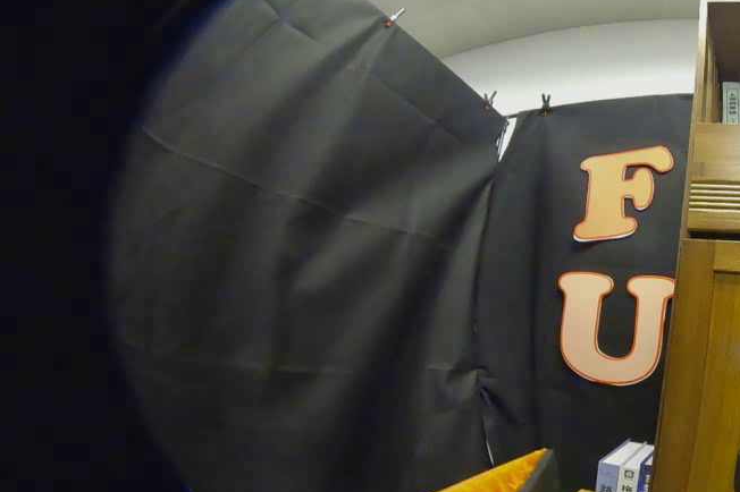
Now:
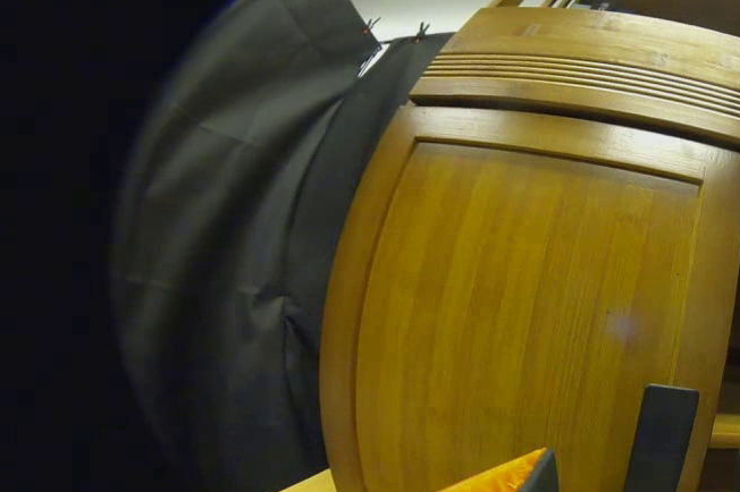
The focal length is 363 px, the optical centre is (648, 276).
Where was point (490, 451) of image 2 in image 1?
out of view
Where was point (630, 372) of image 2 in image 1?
out of view
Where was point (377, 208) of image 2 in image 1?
[696, 331]
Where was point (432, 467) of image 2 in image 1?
out of view
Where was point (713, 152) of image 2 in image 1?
out of view
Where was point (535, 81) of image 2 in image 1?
out of view
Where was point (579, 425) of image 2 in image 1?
out of view
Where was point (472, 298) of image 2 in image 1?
out of view
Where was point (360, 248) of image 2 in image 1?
[686, 364]
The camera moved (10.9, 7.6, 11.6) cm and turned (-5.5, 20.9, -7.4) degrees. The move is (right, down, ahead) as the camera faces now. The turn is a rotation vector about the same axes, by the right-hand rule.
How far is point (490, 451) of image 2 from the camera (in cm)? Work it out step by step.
In image 1: out of view, so can't triangulate
Depth ≈ 20.6 cm
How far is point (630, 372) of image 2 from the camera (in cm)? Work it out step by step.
In image 1: out of view, so can't triangulate
Depth ≈ 22.4 cm
